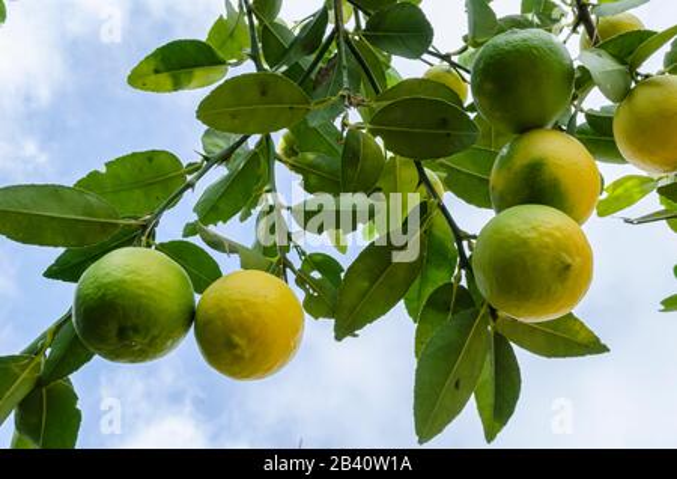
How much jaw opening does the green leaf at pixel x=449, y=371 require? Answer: 3.2 centimetres
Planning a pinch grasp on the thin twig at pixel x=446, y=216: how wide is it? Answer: 0.4 centimetres
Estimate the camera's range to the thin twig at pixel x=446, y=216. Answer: 64.5 centimetres
